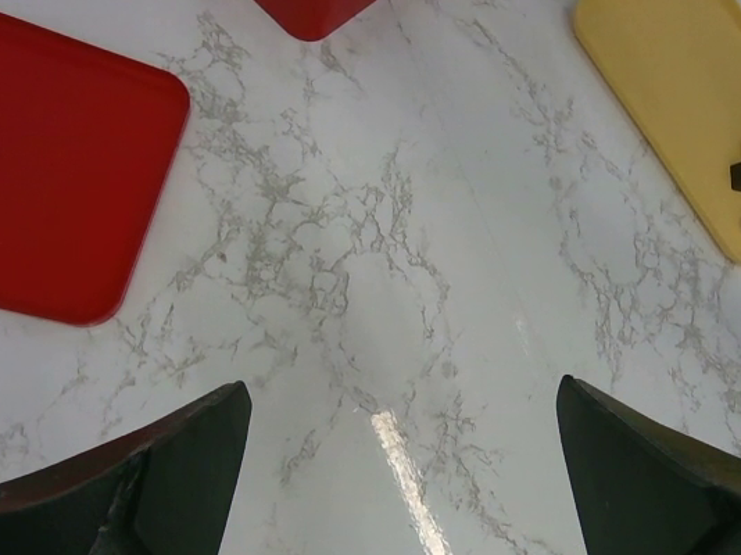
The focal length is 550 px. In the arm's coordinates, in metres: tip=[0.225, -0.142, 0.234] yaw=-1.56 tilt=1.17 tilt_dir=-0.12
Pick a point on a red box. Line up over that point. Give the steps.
Red box: pixel (310, 15)
Going straight down, the gripper lands at: (304, 444)
Offset right in the image: about -0.015 m
Offset up in the image: about 0.303 m
Image right, in the arm's axes = (cos(yaw), sin(yaw)) = (cos(-1.56), sin(-1.56)) = (0.011, -1.000)
Image up, in the arm's axes = (-sin(yaw), cos(yaw)) = (1.000, 0.011)
Move = offset right * image right + offset up * image up = -0.015 * (0.011, -1.000) + 0.303 * (1.000, 0.011) = (0.303, 0.018) m
New position = tip + move = (0.225, -0.142) + (0.303, 0.018) = (0.528, -0.124) m
Distance to move = sqrt(0.303^2 + 0.018^2) = 0.304 m
Lined up before the move (within 0.02 m)? 0.304 >= 0.02, so no
